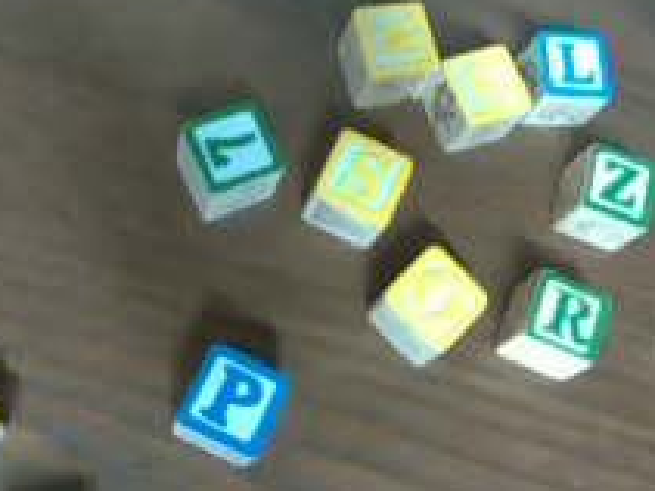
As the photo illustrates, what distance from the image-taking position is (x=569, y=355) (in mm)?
376

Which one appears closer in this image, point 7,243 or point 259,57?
point 7,243

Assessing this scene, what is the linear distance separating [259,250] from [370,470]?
0.304ft

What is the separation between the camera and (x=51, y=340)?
36.9 cm

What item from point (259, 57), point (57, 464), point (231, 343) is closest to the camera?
point (57, 464)

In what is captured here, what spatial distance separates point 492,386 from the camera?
0.396m

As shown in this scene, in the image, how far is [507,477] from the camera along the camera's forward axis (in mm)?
387

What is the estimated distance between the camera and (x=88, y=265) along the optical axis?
1.242 feet

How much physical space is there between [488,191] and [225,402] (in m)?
0.147

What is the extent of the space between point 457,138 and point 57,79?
0.160 metres

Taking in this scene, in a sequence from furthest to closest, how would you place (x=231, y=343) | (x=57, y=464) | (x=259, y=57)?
(x=259, y=57)
(x=231, y=343)
(x=57, y=464)

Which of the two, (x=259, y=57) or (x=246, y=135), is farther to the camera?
(x=259, y=57)

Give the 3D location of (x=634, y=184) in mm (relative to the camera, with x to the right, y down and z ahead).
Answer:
(124, -25, 399)

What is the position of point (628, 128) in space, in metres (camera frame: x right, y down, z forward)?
(0.135, -0.052, 0.442)

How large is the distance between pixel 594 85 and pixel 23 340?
0.243 metres

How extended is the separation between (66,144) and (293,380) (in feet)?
0.409

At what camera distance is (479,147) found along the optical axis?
0.424 m

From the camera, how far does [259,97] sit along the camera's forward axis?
1.349ft

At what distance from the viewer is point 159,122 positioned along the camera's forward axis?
40.0cm

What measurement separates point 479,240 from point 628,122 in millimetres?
95

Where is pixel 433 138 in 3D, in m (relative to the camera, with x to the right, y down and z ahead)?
(0.045, -0.045, 0.421)

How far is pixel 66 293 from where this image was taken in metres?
0.375
